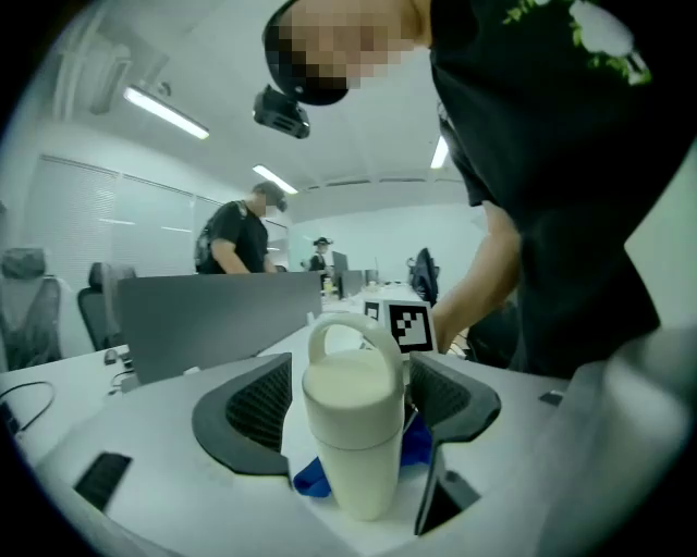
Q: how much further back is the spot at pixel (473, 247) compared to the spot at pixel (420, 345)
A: 318 cm
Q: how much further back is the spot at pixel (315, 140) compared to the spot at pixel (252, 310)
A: 199 cm
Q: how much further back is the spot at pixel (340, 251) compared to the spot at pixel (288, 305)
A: 338 cm
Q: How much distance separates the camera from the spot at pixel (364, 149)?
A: 255 cm
